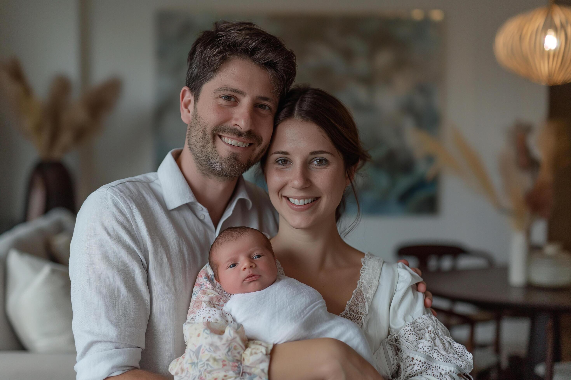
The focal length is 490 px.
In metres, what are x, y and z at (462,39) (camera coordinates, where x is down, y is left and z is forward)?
(-1.47, -1.72, 4.80)

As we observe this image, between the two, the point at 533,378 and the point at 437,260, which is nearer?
the point at 533,378

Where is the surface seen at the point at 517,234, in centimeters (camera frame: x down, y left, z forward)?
(29, -151, 321)

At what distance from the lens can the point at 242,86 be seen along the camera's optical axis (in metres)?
1.64

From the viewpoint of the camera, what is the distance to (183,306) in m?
1.53

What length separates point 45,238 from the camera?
3166 millimetres

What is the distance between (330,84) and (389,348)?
3582mm

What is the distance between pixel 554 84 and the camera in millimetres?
3236

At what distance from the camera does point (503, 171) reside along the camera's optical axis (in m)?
3.62

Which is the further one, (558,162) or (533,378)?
(558,162)

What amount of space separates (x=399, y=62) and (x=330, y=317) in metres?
3.85

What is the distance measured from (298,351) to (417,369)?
1.36 feet

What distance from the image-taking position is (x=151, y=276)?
149 cm

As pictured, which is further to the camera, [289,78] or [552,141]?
[552,141]

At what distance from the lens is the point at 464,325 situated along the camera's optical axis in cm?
470

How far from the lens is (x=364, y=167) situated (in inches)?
161

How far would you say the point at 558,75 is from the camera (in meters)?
3.15

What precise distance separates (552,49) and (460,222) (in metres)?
2.19

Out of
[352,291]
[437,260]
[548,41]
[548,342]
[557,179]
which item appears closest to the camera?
[352,291]

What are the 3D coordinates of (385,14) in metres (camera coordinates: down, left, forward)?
(-1.71, -0.97, 4.78)

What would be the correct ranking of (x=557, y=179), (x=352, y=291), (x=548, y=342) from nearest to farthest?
(x=352, y=291) → (x=548, y=342) → (x=557, y=179)

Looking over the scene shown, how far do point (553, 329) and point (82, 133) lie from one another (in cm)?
394

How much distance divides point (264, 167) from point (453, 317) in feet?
7.03
